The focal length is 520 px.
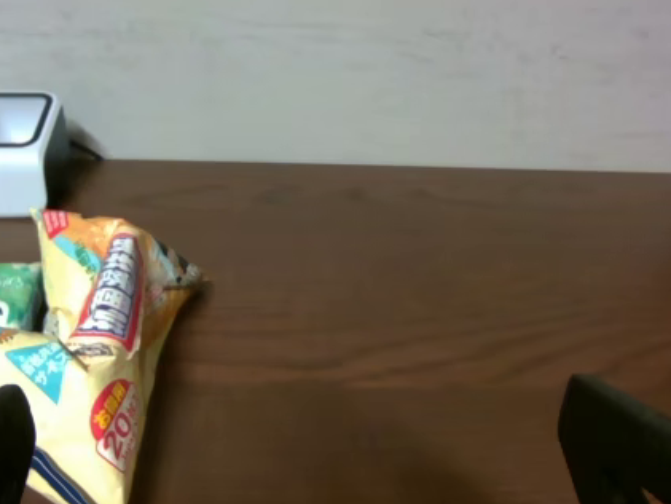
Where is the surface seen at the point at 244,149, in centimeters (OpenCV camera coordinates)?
(-10.5, -11.8, 58.6)

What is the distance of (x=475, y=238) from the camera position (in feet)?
1.576

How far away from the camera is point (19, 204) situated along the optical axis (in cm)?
44.3

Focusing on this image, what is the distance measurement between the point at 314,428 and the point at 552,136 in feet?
1.542

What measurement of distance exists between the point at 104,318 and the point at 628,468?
0.728 feet

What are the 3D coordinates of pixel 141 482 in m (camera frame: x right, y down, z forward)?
(-0.098, 0.116, 0.252)

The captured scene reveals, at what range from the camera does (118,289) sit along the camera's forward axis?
0.846 feet

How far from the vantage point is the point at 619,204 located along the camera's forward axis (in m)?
0.559

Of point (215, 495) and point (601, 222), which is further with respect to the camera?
point (601, 222)

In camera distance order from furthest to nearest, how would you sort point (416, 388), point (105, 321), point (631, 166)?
point (631, 166) > point (416, 388) > point (105, 321)

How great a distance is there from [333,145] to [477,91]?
0.166m

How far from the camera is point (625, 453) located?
0.083 meters

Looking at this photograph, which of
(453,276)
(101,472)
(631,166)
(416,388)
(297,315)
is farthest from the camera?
(631,166)

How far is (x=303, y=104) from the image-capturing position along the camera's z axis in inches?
22.21

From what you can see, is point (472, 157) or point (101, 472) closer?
point (101, 472)

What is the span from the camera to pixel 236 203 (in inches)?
19.92

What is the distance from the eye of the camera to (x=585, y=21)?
1.793ft

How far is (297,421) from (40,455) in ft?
0.435

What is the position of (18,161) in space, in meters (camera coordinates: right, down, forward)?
(-0.277, -0.079, 0.425)

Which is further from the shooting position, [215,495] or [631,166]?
[631,166]

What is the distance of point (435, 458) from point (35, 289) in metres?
0.273

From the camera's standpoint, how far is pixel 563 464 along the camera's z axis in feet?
0.937

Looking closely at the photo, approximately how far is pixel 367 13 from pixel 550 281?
0.312 m
